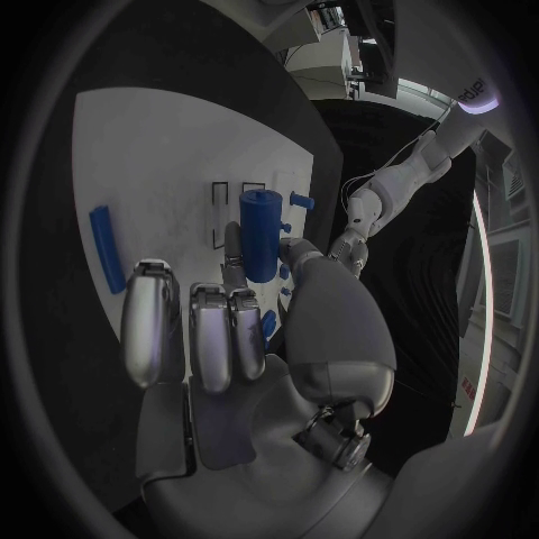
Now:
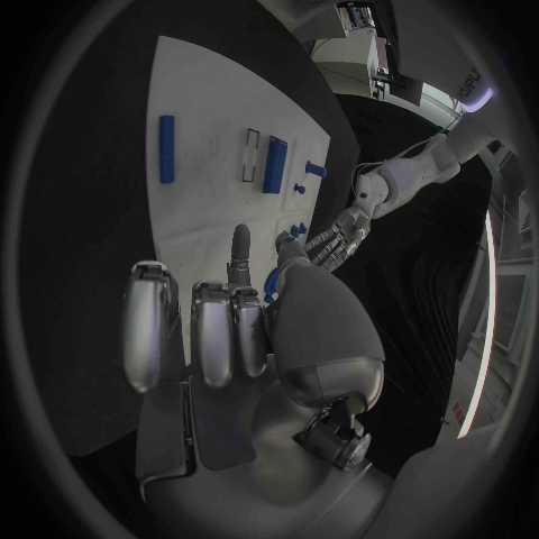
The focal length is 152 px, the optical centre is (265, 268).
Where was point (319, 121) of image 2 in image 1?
[300, 142]
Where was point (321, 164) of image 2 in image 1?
[306, 192]
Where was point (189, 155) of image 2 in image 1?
[140, 242]
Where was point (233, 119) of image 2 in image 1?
[190, 175]
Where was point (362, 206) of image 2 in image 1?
[356, 229]
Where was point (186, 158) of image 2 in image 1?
[138, 247]
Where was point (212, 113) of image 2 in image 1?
[161, 177]
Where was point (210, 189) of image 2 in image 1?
[176, 270]
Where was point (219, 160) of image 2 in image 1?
[180, 233]
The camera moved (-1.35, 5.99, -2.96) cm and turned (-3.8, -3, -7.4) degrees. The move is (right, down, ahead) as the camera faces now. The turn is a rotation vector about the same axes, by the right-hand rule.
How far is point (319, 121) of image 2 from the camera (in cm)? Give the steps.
Same point in image 1: (300, 142)
Lens distortion: too large to triangulate
Depth ≈ 26.8 cm
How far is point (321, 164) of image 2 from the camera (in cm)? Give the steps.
Same point in image 1: (306, 192)
Lens distortion: too large to triangulate
Depth ≈ 33.4 cm
